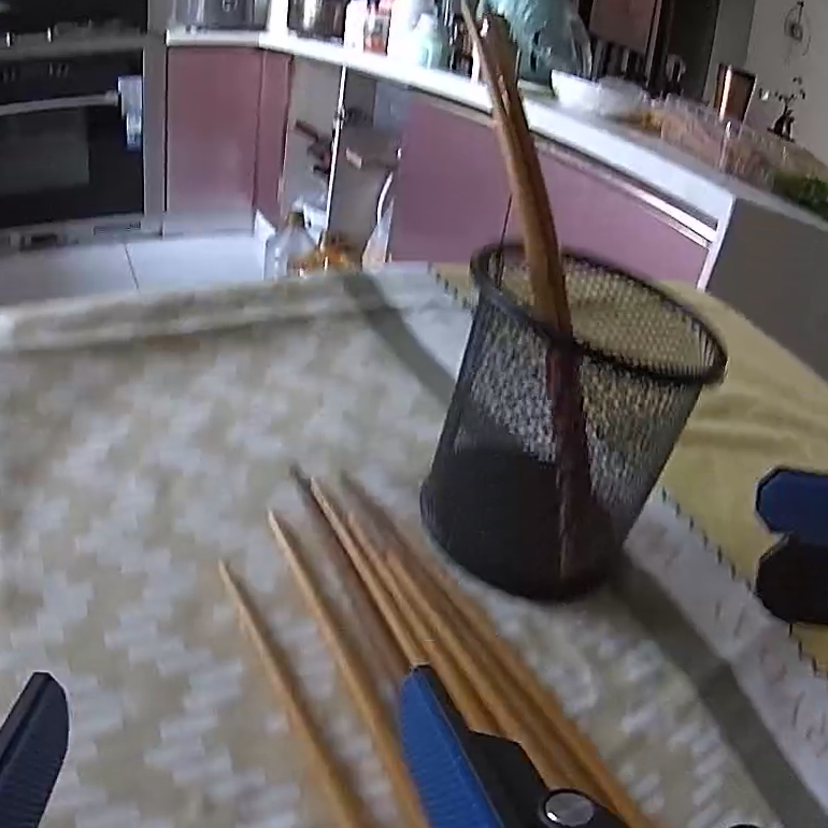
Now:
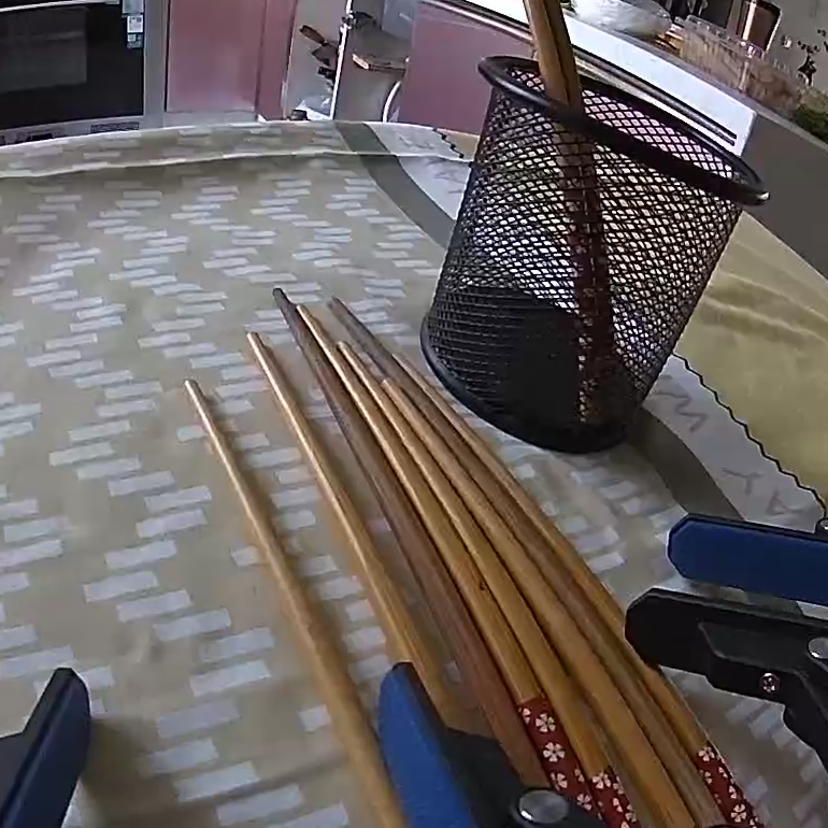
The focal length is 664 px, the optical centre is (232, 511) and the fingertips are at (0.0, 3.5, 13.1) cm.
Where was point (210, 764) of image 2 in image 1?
out of view
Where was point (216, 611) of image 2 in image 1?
[253, 772]
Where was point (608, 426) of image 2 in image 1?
[587, 573]
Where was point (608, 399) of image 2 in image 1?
[586, 558]
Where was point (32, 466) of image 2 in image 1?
[89, 645]
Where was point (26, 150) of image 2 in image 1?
[53, 316]
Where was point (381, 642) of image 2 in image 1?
[389, 790]
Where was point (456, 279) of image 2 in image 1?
[452, 441]
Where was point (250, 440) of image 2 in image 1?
[274, 617]
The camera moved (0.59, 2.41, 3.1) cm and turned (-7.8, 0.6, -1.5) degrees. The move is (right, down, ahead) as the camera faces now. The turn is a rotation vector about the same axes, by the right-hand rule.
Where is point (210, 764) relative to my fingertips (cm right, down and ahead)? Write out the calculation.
Same point in image 1: out of view, so can't triangulate
Depth ≈ 11.9 cm
Right of the camera ≈ -0.4 cm
Down from the camera ≈ 4.8 cm
From the fingertips = (right, down, depth) - fingertips = (-0.4, 4.8, 11.9) - (0.0, 3.5, 13.1) = (-0.4, 1.3, -1.2) cm
Would closing now pinch that exact spot? yes
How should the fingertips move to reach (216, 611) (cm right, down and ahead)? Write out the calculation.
Same point in image 1: (253, 772)
Lens distortion: too large to triangulate
Depth ≈ 14.1 cm
Right of the camera = (x - centre x) * depth / focal length = (216 - 232) * 14.1 / 664 = -0.3 cm
Down from the camera = (y - centre y) * depth / focal length = (611 - 511) * 14.1 / 664 = 2.1 cm
From the fingertips = (right, down, depth) - fingertips = (-0.3, 2.1, 14.1) - (0.0, 3.5, 13.1) = (-0.3, -1.4, 1.0) cm
Would closing now pinch that exact spot? maybe
